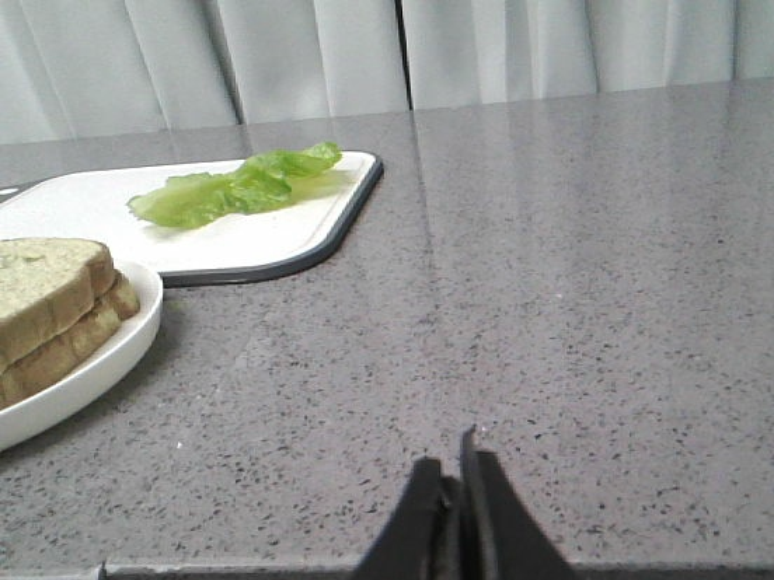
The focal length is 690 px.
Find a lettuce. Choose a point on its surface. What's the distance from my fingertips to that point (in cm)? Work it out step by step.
Where the fingertips would meet: at (462, 509), depth ≈ 11.7 cm
Lettuce: at (191, 202), depth ≈ 46.7 cm
Forward = object depth - fingertip depth = 46.7 - 11.7 = 35.0 cm
Right of the fingertips ≈ -17.4 cm
Down from the fingertips ≈ -11.1 cm
Total distance = √(forward² + right² + down²) = √(35.0² + (-17.4)² + (-11.1)²) = 40.6 cm
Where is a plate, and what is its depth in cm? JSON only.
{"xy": [35, 413], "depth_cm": 26.2}
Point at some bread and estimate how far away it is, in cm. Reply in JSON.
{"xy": [73, 269], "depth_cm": 32.4}
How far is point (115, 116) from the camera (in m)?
0.793
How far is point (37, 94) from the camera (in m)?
0.788
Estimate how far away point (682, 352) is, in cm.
28.2
